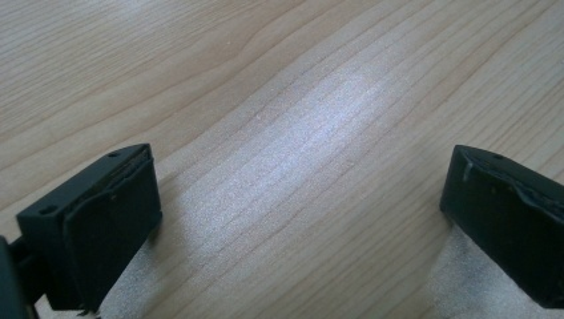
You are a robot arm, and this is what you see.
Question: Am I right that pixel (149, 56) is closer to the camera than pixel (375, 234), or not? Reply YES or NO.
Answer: NO.

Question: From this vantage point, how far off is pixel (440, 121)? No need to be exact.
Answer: 115 mm.

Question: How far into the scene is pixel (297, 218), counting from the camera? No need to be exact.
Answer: 100 mm.

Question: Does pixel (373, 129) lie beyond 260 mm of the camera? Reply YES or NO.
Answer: NO.

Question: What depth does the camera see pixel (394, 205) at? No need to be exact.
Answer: 103 mm.

